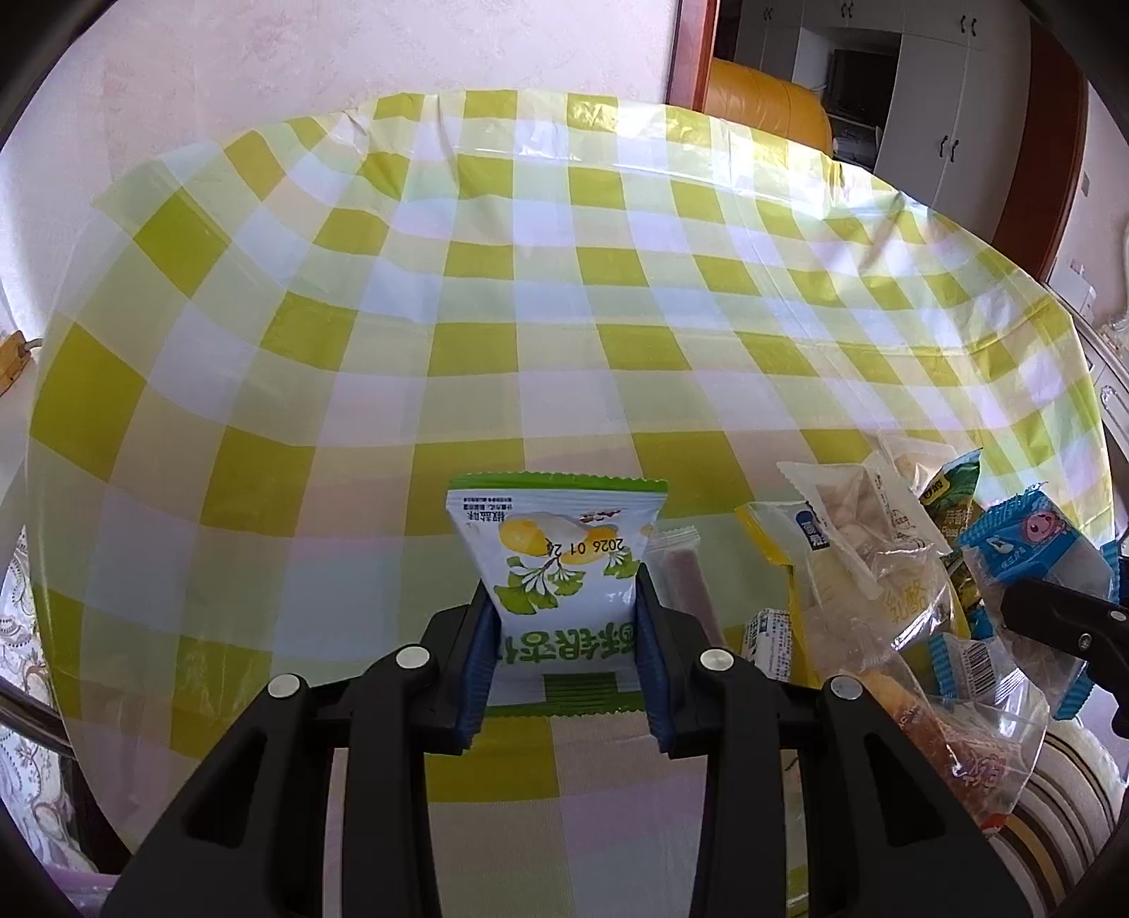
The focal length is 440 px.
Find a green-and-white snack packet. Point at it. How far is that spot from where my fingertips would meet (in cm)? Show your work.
Where the fingertips would meet: pixel (565, 583), depth ≈ 13.1 cm
Green-and-white snack packet: pixel (558, 546), depth ≈ 10.9 cm
Forward = object depth - fingertip depth = 10.9 - 13.1 = -2.2 cm
Right of the fingertips ≈ -0.2 cm
Down from the fingertips ≈ -1.5 cm
Distance = √(forward² + right² + down²) = √((-2.2)² + (-0.2)² + (-1.5)²) = 2.7 cm
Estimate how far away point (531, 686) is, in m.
0.102
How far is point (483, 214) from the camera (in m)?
0.345
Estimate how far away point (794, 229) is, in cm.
41.2
